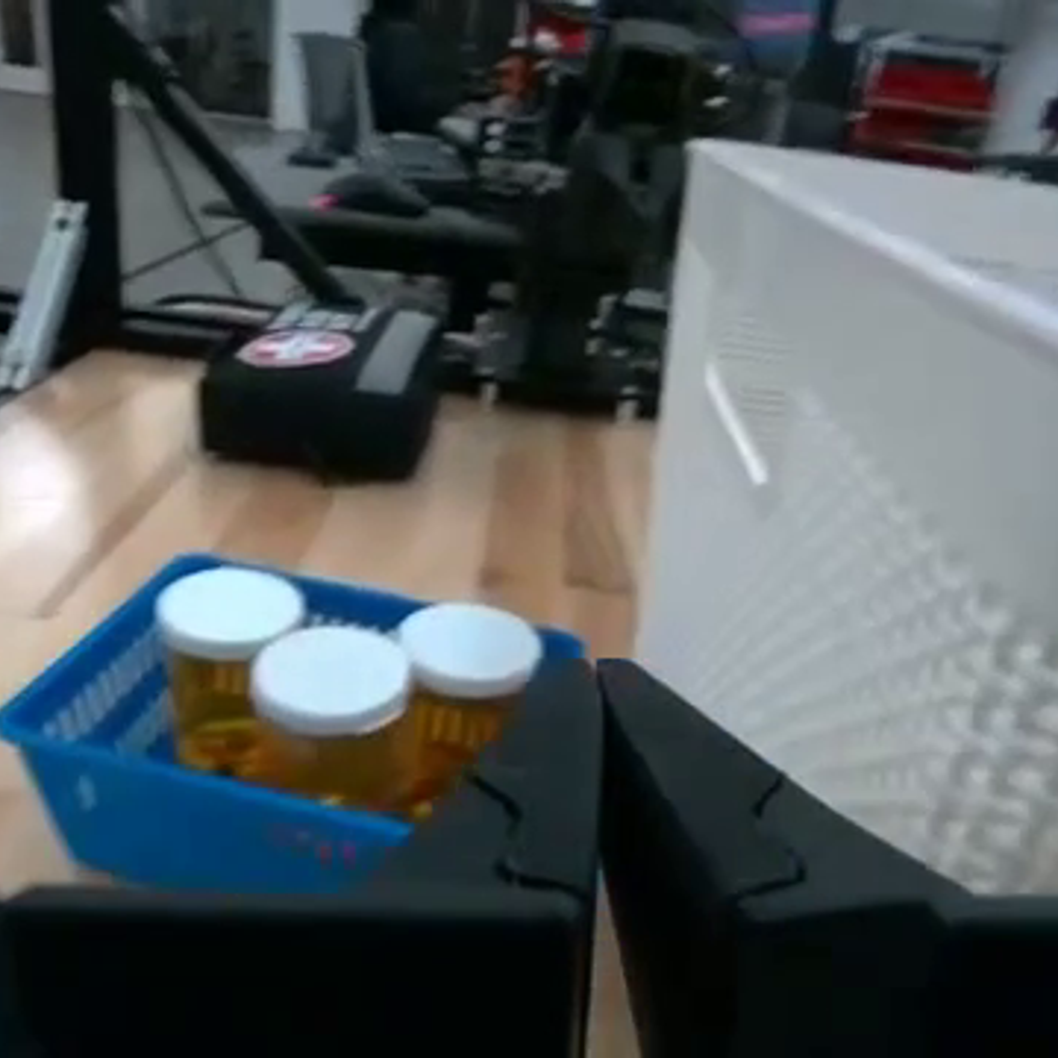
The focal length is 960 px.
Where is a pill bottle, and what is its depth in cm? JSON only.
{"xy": [330, 671], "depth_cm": 28.1}
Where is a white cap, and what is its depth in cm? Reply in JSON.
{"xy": [230, 606], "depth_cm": 30.9}
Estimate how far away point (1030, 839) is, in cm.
9.4
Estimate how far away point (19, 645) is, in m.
0.39
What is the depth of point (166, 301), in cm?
77.2
